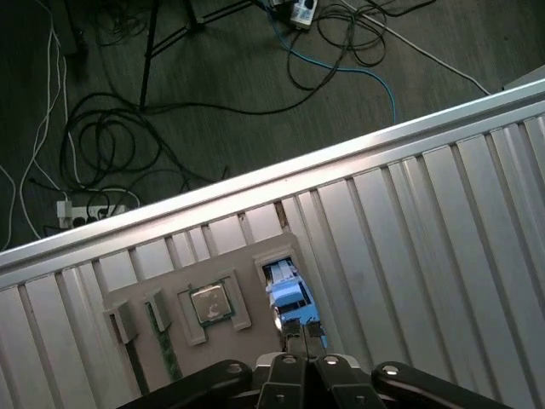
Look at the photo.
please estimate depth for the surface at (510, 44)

1207 millimeters

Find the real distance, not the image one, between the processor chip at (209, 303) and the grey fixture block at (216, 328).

31 millimeters

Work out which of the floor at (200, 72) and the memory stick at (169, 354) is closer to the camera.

the memory stick

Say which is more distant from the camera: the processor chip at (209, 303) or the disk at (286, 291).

the processor chip

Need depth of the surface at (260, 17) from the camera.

1181 millimeters

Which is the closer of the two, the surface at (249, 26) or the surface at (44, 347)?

the surface at (44, 347)

